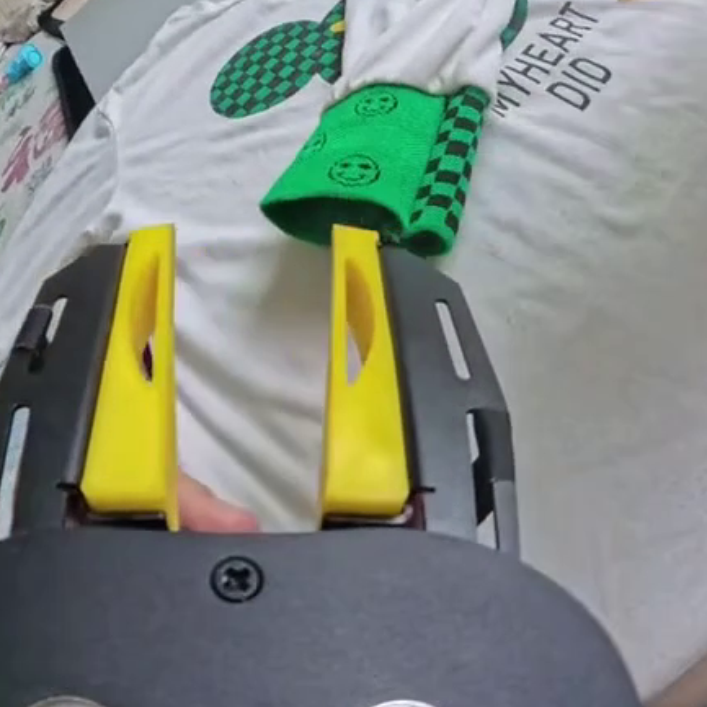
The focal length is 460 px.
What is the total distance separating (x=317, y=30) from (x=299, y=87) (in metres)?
0.108

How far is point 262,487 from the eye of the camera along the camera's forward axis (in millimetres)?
302

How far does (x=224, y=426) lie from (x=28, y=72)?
1.636 m

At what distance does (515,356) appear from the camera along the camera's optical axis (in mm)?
258

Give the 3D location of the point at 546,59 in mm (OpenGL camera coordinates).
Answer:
(166, 216, -302)

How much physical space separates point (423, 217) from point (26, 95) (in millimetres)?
1427

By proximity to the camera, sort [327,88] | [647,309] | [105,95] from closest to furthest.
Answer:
[647,309]
[327,88]
[105,95]

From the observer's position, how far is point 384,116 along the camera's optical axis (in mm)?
286

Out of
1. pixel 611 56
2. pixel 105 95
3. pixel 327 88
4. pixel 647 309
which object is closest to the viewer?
pixel 647 309

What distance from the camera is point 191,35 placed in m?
0.578

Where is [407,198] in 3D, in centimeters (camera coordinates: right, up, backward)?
(3.3, 8.8, -25.8)

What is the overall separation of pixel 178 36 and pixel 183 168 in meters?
0.346

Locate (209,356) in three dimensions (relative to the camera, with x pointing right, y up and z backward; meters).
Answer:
(-0.111, -0.005, -0.349)

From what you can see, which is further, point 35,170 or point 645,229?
point 35,170

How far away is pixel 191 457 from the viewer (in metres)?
0.330

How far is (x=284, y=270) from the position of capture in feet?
1.150

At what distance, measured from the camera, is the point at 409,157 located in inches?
10.60

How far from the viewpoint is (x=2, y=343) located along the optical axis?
51.0cm

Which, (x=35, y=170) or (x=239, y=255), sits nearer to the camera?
(x=239, y=255)

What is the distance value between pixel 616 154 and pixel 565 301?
10.8cm

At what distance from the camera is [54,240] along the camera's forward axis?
1.758ft

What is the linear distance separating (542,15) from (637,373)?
0.305 metres
